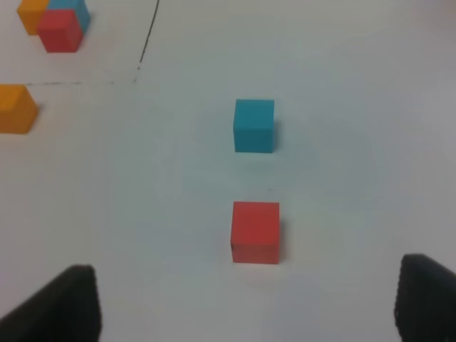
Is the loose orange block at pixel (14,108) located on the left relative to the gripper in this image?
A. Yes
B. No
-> A. Yes
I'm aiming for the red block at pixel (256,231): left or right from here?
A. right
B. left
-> A. right
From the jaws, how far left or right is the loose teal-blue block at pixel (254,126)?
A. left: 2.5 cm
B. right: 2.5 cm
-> B. right: 2.5 cm
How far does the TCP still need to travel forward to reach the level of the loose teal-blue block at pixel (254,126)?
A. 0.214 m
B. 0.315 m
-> B. 0.315 m
